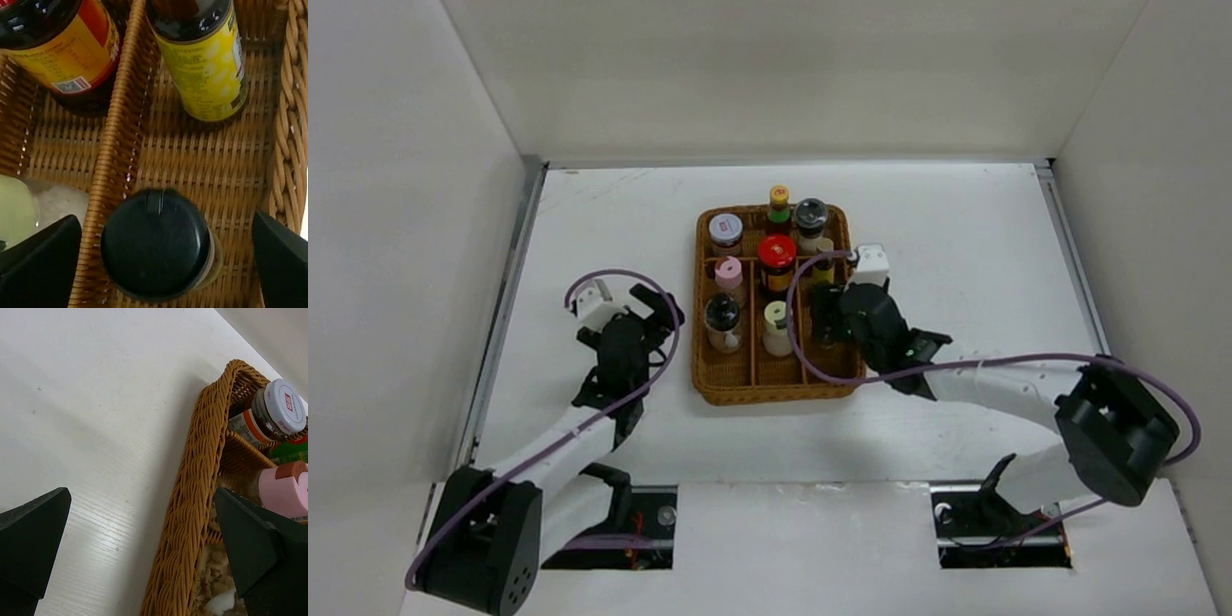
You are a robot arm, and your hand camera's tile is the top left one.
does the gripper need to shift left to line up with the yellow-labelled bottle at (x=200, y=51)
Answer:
no
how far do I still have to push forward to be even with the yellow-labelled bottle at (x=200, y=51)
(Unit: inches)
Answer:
roughly 2.5in
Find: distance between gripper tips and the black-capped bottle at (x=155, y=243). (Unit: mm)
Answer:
roughly 24mm
